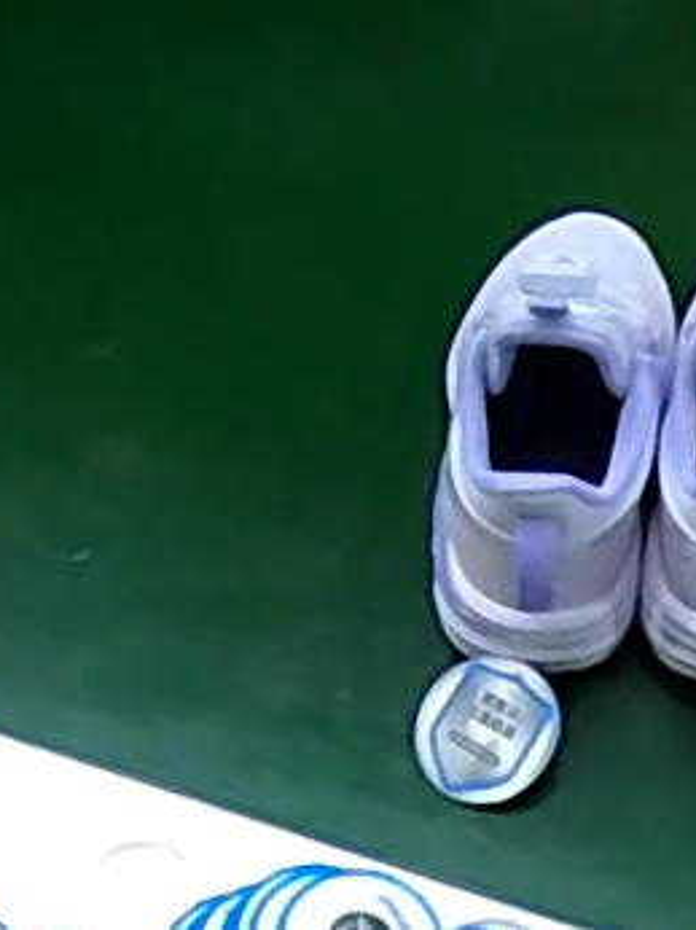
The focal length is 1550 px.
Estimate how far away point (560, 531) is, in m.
0.525
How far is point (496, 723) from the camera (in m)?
0.520
